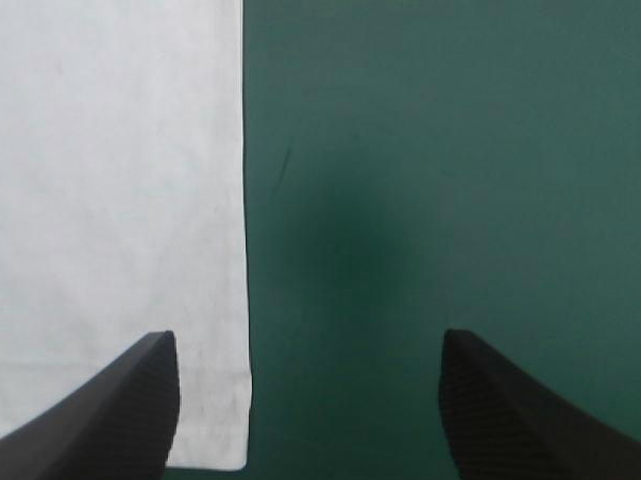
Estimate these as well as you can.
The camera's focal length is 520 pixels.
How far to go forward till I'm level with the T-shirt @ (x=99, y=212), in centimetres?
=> 15.8 centimetres more.
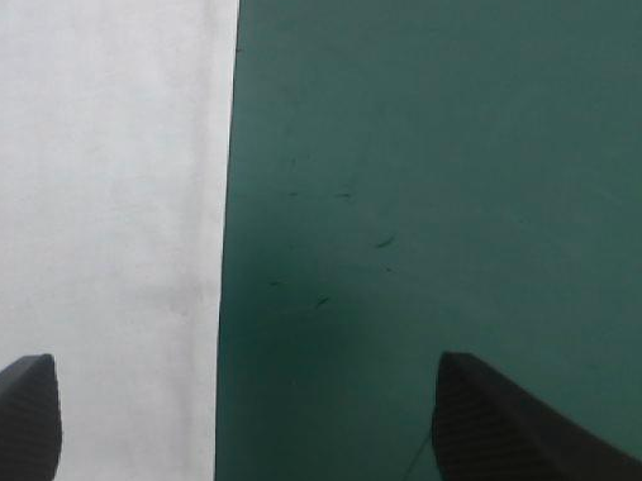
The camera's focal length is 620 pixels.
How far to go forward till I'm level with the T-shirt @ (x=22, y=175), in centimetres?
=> 12.9 centimetres more.
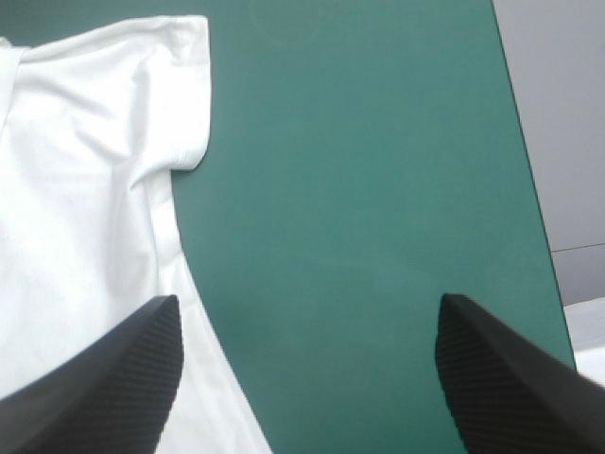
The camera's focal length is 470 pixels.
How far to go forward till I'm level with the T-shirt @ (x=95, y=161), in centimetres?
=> 22.2 centimetres more.
